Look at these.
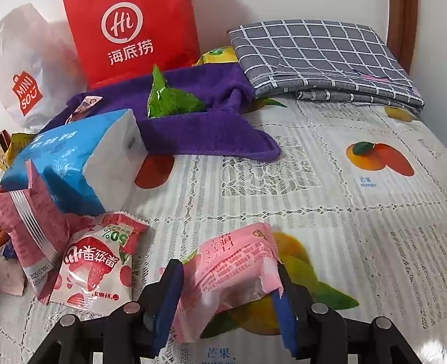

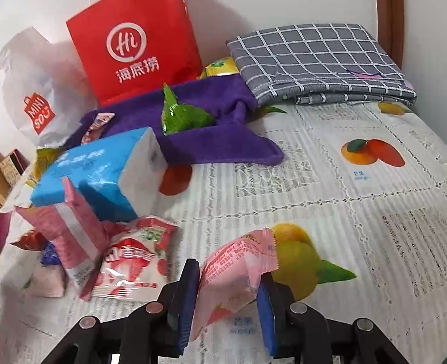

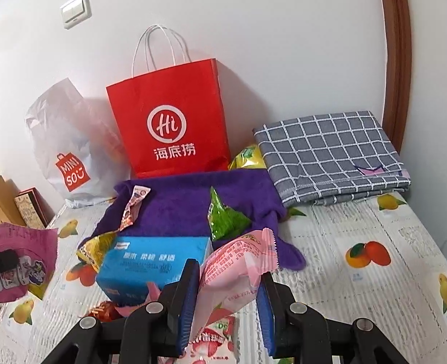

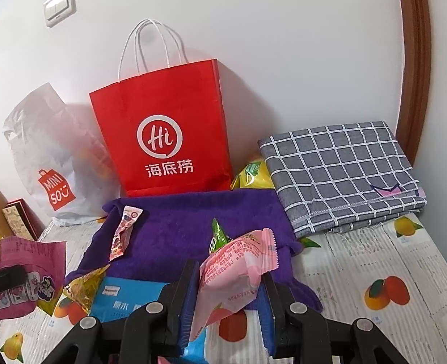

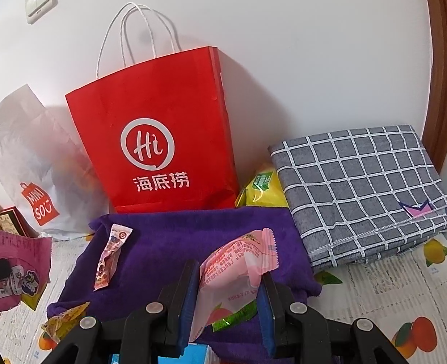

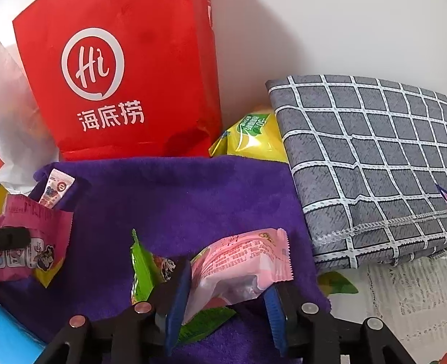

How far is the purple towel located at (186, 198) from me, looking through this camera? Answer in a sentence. The purple towel located at (186, 198) appears at a camera distance of 8.9 in.
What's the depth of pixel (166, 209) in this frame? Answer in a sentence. From the viewpoint of this photo, pixel (166, 209) is 8.6 in away.
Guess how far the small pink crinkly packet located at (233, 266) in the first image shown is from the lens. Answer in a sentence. The small pink crinkly packet located at (233, 266) in the first image shown has a depth from the camera of 3.6 in.
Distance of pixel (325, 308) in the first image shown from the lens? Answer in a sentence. In camera coordinates, pixel (325, 308) in the first image shown has a depth of 2.5 in.
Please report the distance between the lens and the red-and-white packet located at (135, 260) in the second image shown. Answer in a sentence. The depth of the red-and-white packet located at (135, 260) in the second image shown is 5.9 in.
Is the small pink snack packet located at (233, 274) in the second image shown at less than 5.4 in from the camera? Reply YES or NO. YES
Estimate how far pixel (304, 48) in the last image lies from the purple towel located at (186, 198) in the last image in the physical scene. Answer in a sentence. In the real scene, the purple towel located at (186, 198) in the last image and pixel (304, 48) in the last image are separated by 9.7 in, point to point.
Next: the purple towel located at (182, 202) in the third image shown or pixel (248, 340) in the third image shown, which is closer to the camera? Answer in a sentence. Between the purple towel located at (182, 202) in the third image shown and pixel (248, 340) in the third image shown, the one that comes first in depth is pixel (248, 340) in the third image shown.
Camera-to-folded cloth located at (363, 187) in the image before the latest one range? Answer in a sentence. The camera is separated from the folded cloth located at (363, 187) in the image before the latest one by 12.4 in.
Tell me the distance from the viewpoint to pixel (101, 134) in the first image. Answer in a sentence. The camera is separated from pixel (101, 134) in the first image by 6.0 in.
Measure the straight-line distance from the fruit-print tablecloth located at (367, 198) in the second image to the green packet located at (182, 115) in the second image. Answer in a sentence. A straight line from the fruit-print tablecloth located at (367, 198) in the second image to the green packet located at (182, 115) in the second image would be 8.9 in long.
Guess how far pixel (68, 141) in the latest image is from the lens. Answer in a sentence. Relative to the camera, pixel (68, 141) in the latest image sits at a depth of 9.7 in.
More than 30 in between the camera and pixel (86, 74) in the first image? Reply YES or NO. NO
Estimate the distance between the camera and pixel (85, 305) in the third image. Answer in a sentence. The camera is separated from pixel (85, 305) in the third image by 10.5 in.
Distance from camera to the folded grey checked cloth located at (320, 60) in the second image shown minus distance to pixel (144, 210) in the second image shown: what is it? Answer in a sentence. How much farther the folded grey checked cloth located at (320, 60) in the second image shown is than pixel (144, 210) in the second image shown from the camera: 6.0 in.
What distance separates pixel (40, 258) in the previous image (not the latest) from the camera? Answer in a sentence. The z-distance from the camera to pixel (40, 258) in the previous image (not the latest) is 6.6 in.
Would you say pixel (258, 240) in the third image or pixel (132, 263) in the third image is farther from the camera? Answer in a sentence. Between pixel (258, 240) in the third image and pixel (132, 263) in the third image, the greater distance from the camera belongs to pixel (132, 263) in the third image.
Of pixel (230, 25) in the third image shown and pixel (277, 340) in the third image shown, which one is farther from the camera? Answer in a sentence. Looking at pixel (277, 340) in the third image shown and pixel (230, 25) in the third image shown, the one further back is pixel (230, 25) in the third image shown.
